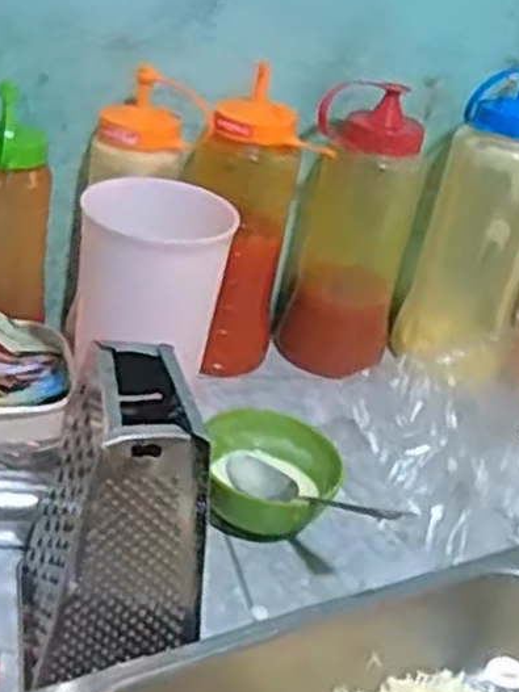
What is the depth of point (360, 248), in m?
0.725
